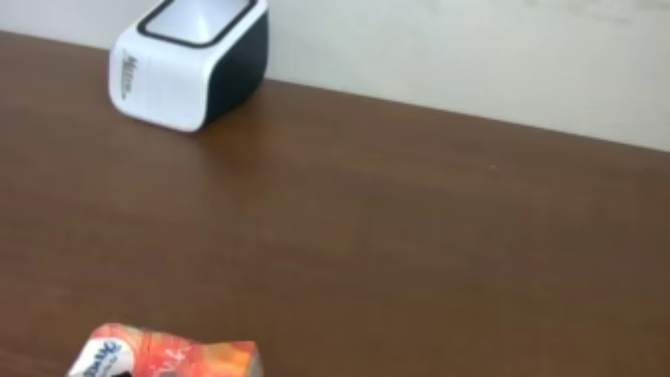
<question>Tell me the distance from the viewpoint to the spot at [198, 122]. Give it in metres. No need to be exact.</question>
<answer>0.54 m</answer>
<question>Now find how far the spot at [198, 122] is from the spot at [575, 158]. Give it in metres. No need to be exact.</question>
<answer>0.32 m</answer>
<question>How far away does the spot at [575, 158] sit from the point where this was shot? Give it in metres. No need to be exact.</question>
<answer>0.55 m</answer>
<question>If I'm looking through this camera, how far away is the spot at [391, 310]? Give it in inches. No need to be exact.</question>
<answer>15 in</answer>
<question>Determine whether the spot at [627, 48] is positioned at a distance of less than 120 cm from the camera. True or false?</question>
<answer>true</answer>
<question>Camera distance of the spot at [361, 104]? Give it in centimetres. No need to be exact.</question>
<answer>62 cm</answer>
